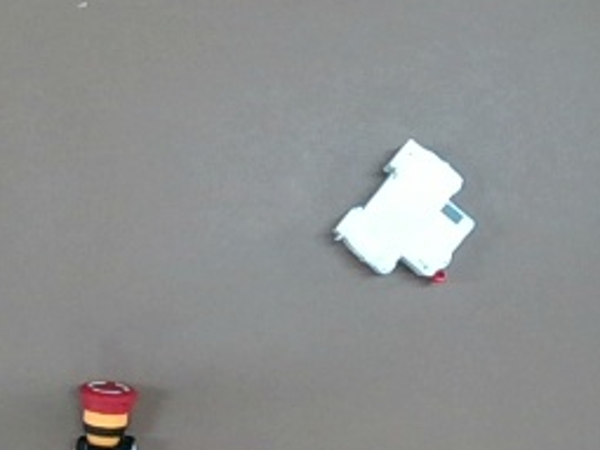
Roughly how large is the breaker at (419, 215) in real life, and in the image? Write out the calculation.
Physical size ≈ 8.0 cm
Edge pixels: (374, 271), (456, 171)
Size in the image = √((456 - 374)² + (271 - 171)²) = 129 px
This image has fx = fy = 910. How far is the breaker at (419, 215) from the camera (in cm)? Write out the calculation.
Distance = focal length · physical size / size in the image = 910 · 8.0 / 129 = 56.4 cm
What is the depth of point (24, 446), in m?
0.620
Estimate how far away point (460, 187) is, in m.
0.601
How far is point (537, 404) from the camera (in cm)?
61.1
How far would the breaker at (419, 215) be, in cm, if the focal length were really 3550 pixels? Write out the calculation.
Distance = focal length · physical size / size in the image = 3550 · 8.0 / 129 = 220.2 cm
